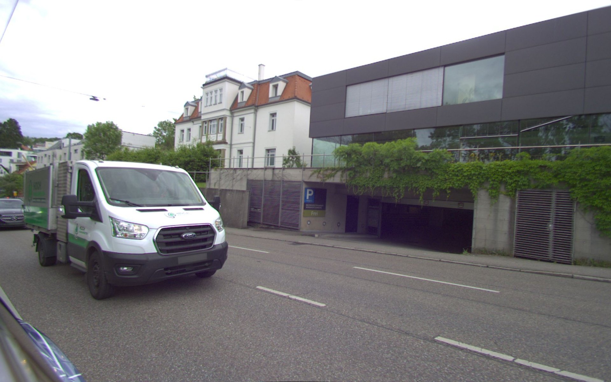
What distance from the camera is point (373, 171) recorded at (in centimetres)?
1381

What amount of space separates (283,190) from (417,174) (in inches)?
293

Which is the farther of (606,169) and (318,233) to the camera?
(318,233)

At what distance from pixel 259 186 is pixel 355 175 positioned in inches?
253

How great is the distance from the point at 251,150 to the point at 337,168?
60.3 ft

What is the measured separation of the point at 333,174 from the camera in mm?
15267

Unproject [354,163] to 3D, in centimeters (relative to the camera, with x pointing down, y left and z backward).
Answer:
(-119, -248, -1450)

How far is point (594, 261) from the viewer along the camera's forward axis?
907 centimetres

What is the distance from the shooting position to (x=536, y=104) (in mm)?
14145

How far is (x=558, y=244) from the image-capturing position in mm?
9552

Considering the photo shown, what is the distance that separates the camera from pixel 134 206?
19.3 ft

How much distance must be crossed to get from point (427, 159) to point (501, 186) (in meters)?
2.61

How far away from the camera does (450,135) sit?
1839cm

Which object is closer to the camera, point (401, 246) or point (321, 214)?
point (401, 246)

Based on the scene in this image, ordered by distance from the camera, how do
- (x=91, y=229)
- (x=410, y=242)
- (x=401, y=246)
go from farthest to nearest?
(x=410, y=242), (x=401, y=246), (x=91, y=229)

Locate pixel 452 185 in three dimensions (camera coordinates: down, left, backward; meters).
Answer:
(-0.15, -5.58, -11.65)

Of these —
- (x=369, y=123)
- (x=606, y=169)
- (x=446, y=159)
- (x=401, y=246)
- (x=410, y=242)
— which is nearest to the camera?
(x=606, y=169)

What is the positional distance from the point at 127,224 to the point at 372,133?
657 inches

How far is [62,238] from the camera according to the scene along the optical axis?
5.60m

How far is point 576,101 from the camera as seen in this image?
43.5ft

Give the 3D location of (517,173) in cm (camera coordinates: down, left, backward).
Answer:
(-50, -708, -1034)

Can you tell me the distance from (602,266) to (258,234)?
12.6 meters

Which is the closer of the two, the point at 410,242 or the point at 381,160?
the point at 381,160
